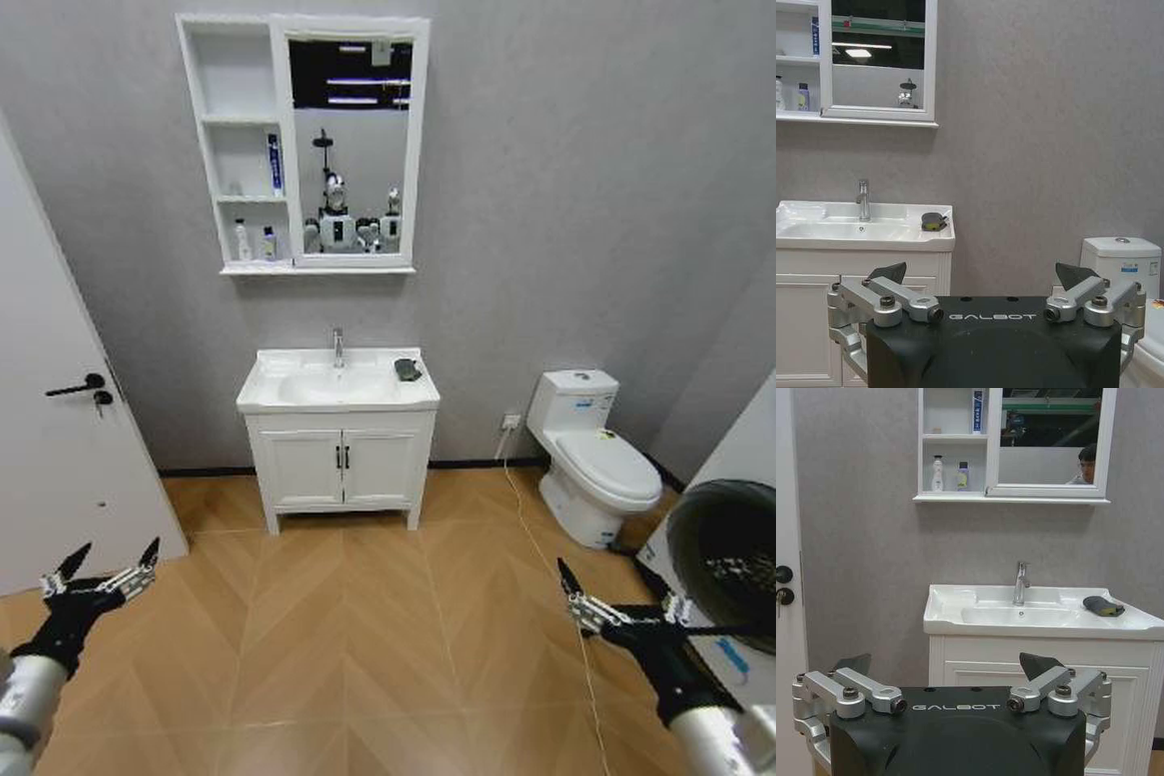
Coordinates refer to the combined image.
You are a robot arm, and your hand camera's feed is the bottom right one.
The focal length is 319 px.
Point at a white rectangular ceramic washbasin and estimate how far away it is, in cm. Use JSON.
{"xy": [1041, 618], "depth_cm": 135.9}
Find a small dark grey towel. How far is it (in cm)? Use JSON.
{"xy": [1103, 605], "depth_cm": 126.8}
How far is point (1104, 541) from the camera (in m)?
1.423
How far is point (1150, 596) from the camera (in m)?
1.461
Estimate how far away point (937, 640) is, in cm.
105.0
